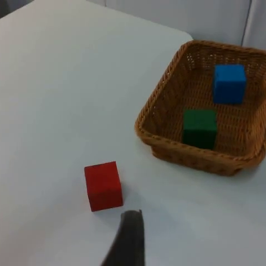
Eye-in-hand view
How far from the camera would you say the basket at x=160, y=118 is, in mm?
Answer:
595 mm
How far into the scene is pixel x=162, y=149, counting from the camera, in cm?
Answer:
53.2 cm
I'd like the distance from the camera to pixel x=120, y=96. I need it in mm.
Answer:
682 mm
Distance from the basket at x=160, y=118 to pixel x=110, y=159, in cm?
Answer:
11.4 cm
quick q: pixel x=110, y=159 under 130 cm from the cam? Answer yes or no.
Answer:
yes
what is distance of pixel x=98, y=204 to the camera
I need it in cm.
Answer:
48.9 cm
